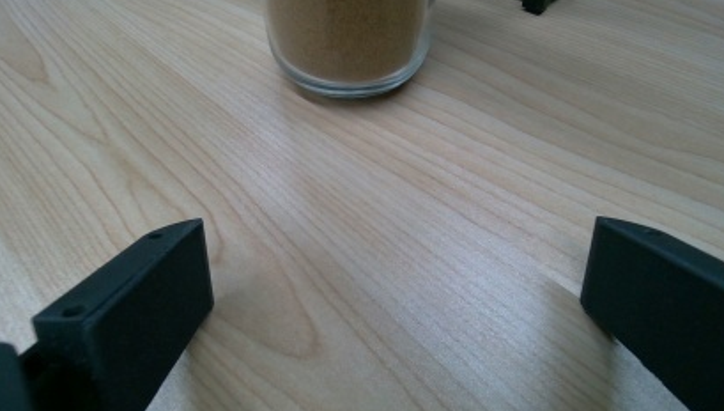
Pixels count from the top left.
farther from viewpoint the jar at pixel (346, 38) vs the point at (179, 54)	The point at (179, 54).
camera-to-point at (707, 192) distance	6 in.
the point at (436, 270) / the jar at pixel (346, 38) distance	3 in.
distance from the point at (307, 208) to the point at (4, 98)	6 in.
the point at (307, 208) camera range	5 in.
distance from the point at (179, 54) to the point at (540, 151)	7 in.
